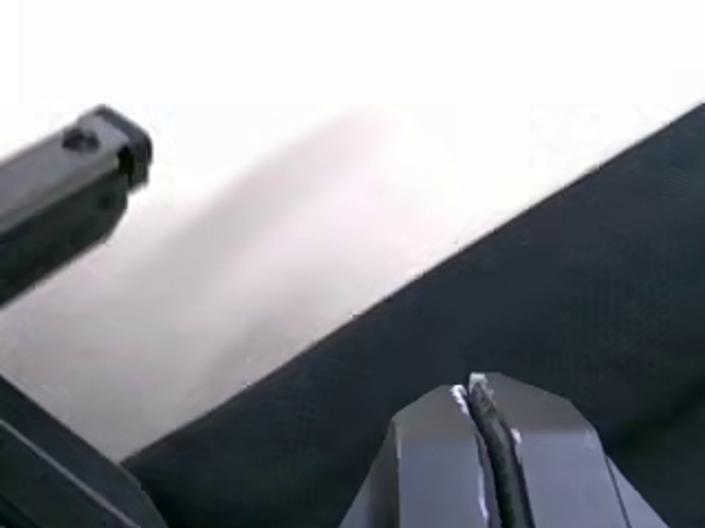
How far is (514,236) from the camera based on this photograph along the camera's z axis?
5.89 inches

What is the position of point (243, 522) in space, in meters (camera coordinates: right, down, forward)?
(-0.015, 0.035, 0.116)

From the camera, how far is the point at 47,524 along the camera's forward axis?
0.101m

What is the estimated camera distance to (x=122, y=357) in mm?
163

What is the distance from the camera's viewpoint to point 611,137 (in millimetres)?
168

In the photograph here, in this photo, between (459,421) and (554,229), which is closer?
(459,421)

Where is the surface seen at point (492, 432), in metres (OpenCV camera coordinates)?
(0.013, 0.015, 0.078)

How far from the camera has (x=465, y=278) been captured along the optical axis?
0.144 metres

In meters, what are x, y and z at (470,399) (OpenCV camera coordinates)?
(0.012, 0.014, 0.087)

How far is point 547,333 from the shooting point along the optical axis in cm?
13.0

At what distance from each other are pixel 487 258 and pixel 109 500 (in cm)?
7.4

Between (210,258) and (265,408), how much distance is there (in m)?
0.050

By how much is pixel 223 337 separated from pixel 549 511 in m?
0.101

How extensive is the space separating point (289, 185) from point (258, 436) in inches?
2.76

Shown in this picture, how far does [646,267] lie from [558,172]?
0.118 ft

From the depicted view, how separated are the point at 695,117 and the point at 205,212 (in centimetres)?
10.0

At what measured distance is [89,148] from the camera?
0.475ft

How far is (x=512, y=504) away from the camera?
6.9cm

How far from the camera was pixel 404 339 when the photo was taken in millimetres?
138
